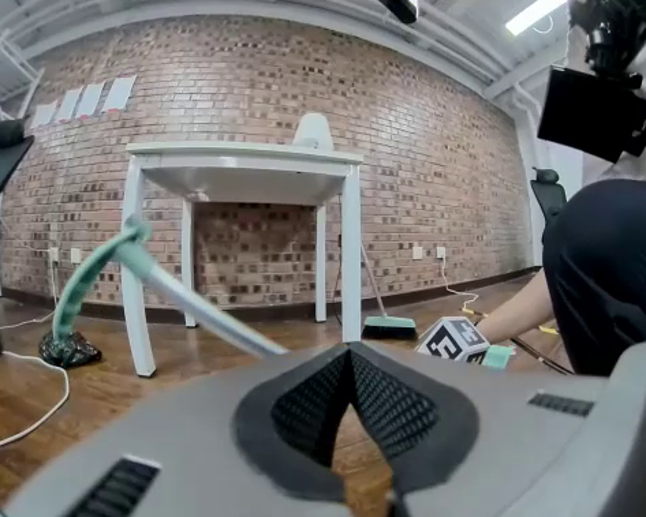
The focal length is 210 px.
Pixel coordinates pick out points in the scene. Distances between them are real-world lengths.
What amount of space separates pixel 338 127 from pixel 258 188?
798 millimetres

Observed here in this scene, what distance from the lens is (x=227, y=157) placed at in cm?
55.3

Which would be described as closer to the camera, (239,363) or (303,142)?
(239,363)

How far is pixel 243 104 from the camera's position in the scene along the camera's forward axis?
105.0 centimetres

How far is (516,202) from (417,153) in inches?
64.74

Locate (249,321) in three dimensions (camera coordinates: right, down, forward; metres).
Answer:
(-0.420, 0.361, 1.129)

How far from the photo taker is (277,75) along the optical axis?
1083 millimetres

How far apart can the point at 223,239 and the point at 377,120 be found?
4.395ft

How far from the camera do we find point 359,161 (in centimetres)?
64.0

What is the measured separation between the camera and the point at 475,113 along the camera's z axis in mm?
1595

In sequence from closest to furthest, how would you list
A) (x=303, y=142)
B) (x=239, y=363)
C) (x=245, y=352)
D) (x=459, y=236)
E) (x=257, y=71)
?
(x=239, y=363) → (x=245, y=352) → (x=303, y=142) → (x=257, y=71) → (x=459, y=236)

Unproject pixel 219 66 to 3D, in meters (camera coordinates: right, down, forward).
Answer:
(-0.728, -1.275, 0.967)

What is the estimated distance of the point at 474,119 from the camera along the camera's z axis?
1.587m

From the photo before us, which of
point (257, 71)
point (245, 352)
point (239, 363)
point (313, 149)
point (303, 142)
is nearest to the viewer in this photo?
point (313, 149)

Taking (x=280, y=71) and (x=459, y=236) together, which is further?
(x=459, y=236)

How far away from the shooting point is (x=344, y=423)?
0.434 meters

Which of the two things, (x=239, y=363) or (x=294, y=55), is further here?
(x=294, y=55)

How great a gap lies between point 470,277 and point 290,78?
7.069 feet

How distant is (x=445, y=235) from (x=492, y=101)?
2.155m

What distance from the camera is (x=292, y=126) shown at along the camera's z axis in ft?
3.750

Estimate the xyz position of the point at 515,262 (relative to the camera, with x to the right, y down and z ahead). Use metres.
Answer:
(2.195, 0.094, 1.810)

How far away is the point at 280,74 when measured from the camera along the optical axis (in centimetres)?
108.5

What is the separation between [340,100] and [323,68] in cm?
30.9
